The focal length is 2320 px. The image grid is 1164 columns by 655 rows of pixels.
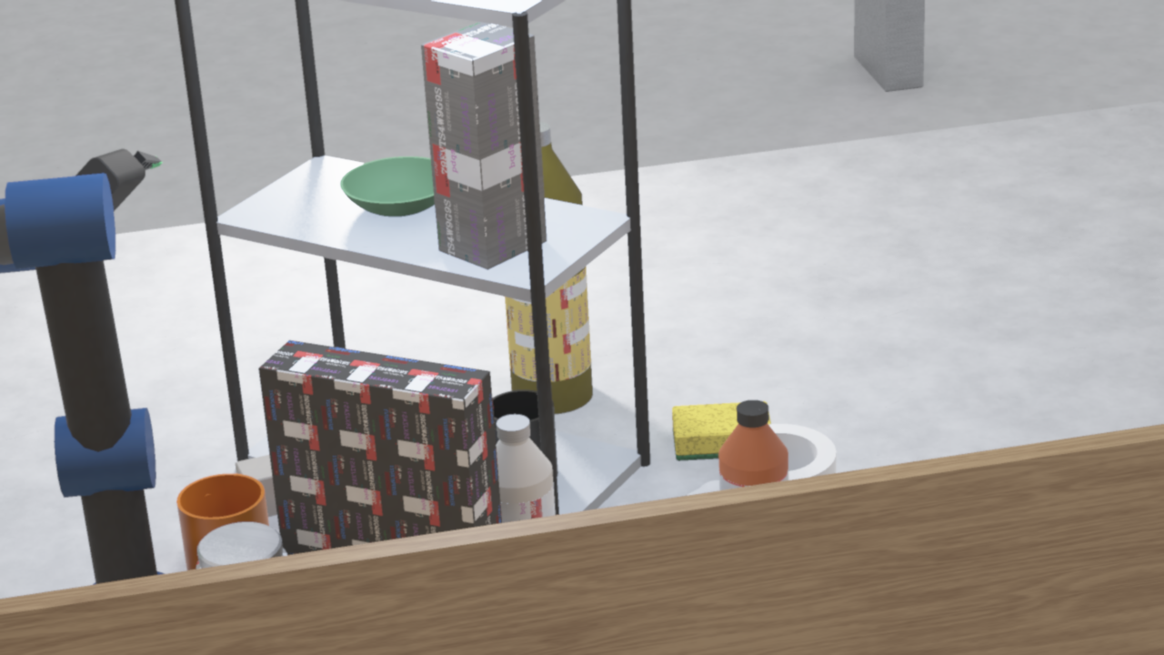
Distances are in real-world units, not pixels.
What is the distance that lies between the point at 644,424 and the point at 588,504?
113mm

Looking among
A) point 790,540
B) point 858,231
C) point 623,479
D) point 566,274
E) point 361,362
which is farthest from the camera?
point 858,231

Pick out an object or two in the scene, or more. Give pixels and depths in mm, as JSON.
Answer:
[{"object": "box", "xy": [478, 144], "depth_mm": 2088}]

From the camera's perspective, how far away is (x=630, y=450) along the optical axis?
2363 mm

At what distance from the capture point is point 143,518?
6.835 ft

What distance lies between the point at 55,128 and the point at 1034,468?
3.748 m

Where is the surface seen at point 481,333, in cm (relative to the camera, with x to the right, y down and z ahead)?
(-11.4, 0.7, 264.1)

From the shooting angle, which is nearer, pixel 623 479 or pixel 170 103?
pixel 623 479

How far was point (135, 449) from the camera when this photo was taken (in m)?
2.029

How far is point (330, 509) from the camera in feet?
6.713

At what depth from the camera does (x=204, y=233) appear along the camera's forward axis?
9.593ft

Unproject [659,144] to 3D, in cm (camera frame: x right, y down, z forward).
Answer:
(16.2, -38.1, 482.8)

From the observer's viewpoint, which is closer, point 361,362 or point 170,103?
point 361,362

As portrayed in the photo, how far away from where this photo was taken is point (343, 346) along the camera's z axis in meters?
2.509

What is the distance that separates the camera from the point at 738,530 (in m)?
1.644

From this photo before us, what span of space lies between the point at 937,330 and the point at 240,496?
33.14 inches

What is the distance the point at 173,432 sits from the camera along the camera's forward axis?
2.472 meters

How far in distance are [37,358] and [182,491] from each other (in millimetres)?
564
